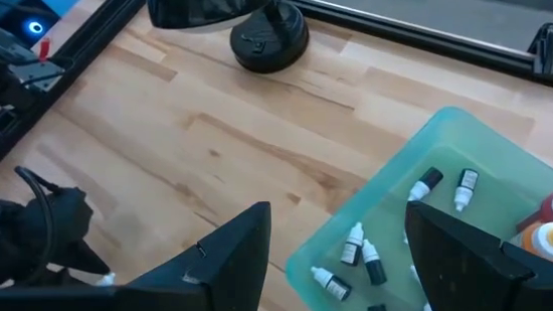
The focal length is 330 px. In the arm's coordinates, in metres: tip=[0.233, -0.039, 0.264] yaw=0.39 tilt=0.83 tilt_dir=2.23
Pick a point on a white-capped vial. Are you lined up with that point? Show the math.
White-capped vial: at (352, 247)
Spot straight below the gripper: (394, 284)
Error right in the picture: about -0.042 m
Error up in the picture: about 0.040 m
Picture right, in the arm's axes = (cos(yaw), sin(yaw)) = (cos(0.39), sin(0.39)) = (0.925, 0.380)
Picture up, in the arm's axes = (-sin(yaw), cos(yaw)) = (-0.380, 0.925)
Move = error right * picture right + error up * picture up = -0.042 * (0.925, 0.380) + 0.040 * (-0.380, 0.925) = (-0.054, 0.021) m
Goal = tip + move = (0.233, -0.039) + (-0.054, 0.021) = (0.179, -0.018) m
Length of the move = sqrt((-0.054)^2 + 0.021^2) = 0.058 m
Lined up (within 0.02 m)? 0.058 >= 0.02, so no
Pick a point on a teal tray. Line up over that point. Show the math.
Teal tray: at (454, 144)
Spot straight below the gripper: (394, 284)
Error right in the picture: about 0.087 m
Error up in the picture: about 0.160 m
Picture right, in the arm's axes = (cos(yaw), sin(yaw)) = (cos(0.39), sin(0.39)) = (0.925, 0.380)
Picture up, in the arm's axes = (-sin(yaw), cos(yaw)) = (-0.380, 0.925)
Move = error right * picture right + error up * picture up = 0.087 * (0.925, 0.380) + 0.160 * (-0.380, 0.925) = (0.020, 0.181) m
Goal = tip + move = (0.233, -0.039) + (0.020, 0.181) = (0.253, 0.142) m
Length of the move = sqrt(0.020^2 + 0.181^2) = 0.182 m
Already lined up (within 0.02 m)? 0.182 >= 0.02, so no
